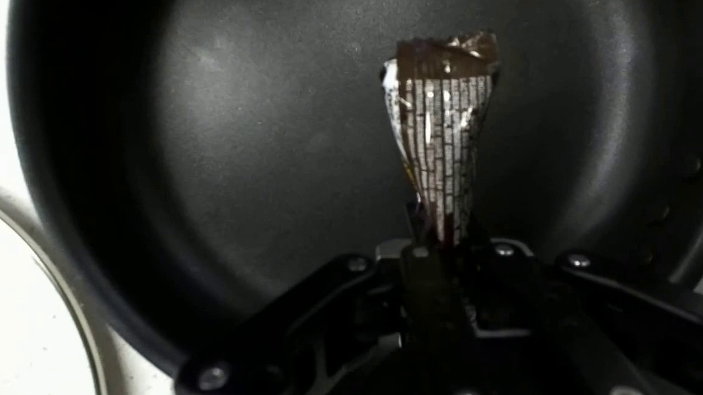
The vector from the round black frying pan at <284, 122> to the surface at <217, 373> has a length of 0.15 m.
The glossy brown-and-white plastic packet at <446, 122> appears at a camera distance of 0.13 m.
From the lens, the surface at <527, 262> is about 0.12 m away.
